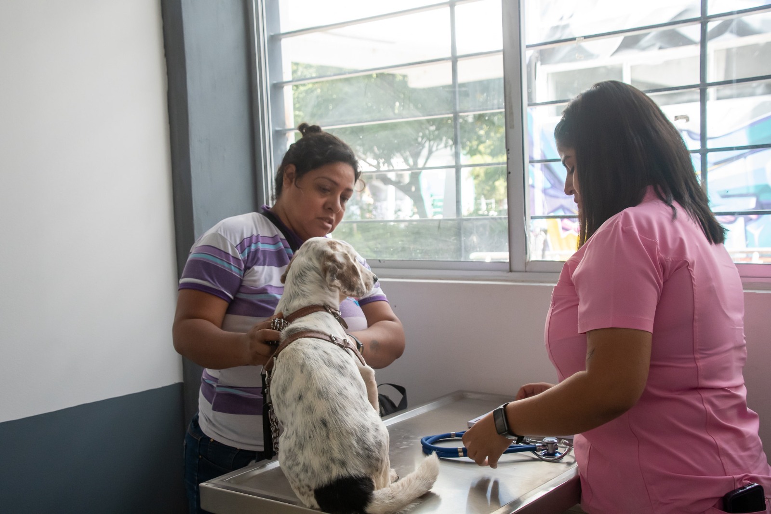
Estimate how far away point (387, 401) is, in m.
2.221
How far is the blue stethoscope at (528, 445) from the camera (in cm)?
163.4
